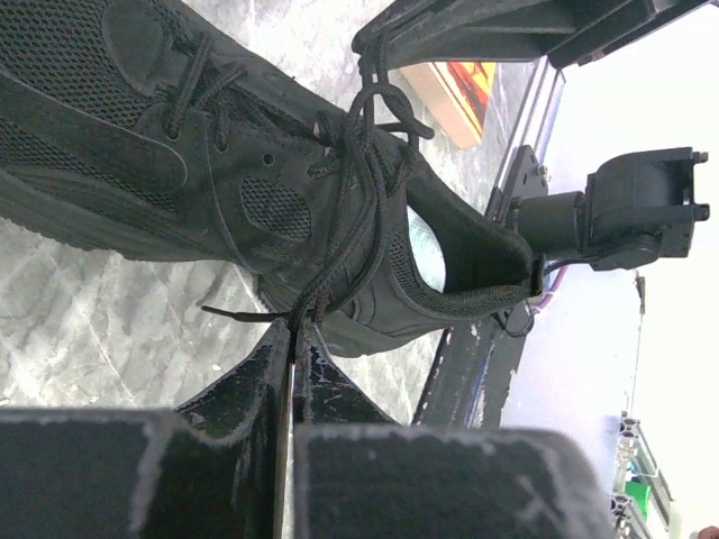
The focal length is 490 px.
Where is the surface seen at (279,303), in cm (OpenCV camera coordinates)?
(-4.0, 1.7, 23.9)

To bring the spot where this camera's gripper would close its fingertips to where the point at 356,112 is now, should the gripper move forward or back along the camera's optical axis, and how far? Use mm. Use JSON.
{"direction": "forward", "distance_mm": 22}

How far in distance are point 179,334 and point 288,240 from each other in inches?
3.24

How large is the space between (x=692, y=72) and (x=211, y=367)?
66.3cm

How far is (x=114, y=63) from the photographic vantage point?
0.421ft

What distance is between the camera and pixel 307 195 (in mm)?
164

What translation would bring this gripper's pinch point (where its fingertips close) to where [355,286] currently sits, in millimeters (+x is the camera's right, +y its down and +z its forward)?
(18, -12, 35)

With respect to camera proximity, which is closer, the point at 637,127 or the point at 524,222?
the point at 524,222

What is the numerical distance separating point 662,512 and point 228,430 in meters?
1.102

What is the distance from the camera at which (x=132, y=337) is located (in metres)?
0.198

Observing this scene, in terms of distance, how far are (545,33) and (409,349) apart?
225 millimetres

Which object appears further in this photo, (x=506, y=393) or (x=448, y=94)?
(x=506, y=393)

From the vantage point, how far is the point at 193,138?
0.147 metres

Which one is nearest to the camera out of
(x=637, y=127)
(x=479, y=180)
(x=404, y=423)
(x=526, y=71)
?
(x=404, y=423)

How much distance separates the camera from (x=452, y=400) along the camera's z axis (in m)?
0.392

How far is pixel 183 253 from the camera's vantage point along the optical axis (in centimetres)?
18.5

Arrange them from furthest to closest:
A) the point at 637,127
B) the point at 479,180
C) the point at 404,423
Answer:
the point at 637,127, the point at 479,180, the point at 404,423

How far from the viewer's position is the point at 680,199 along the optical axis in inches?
15.01

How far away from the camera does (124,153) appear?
0.140 metres

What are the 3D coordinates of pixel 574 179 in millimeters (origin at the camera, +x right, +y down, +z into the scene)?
(281, -119, 664)

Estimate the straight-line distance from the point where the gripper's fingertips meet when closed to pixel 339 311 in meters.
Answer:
0.062

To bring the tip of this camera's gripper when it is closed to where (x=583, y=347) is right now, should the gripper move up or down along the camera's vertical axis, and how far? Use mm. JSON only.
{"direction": "down", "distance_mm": 83}

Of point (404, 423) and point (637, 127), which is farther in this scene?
point (637, 127)

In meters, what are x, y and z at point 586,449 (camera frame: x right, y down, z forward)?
(0.289, 0.231, 0.642)

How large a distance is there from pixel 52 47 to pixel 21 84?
1.3 cm

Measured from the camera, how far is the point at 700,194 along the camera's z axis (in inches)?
15.23

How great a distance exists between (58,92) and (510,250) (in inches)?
7.54
